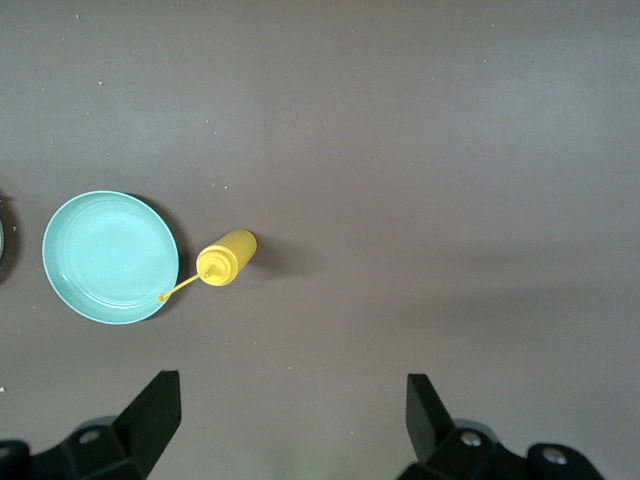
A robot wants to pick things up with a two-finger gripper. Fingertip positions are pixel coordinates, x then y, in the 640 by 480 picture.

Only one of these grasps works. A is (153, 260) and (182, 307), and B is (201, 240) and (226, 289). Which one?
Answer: B

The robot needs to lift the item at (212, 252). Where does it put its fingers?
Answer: [[199, 246], [229, 286]]

